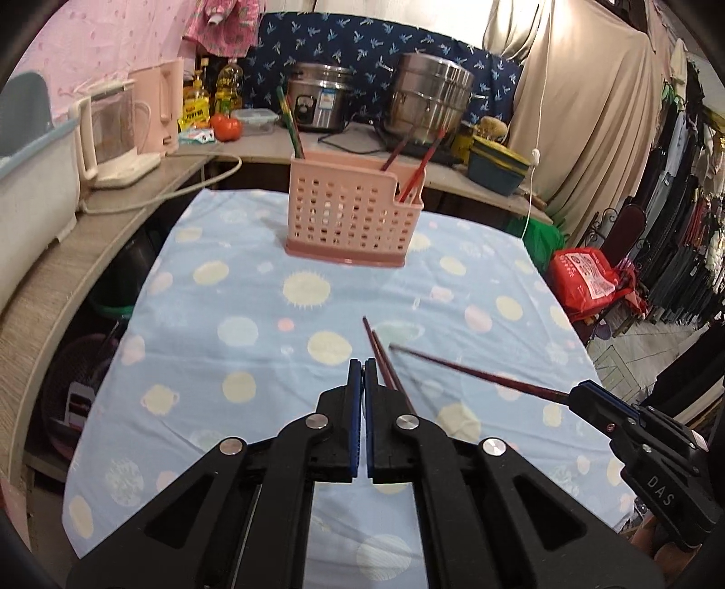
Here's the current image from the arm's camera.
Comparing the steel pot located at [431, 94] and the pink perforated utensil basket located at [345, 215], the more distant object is the steel pot.
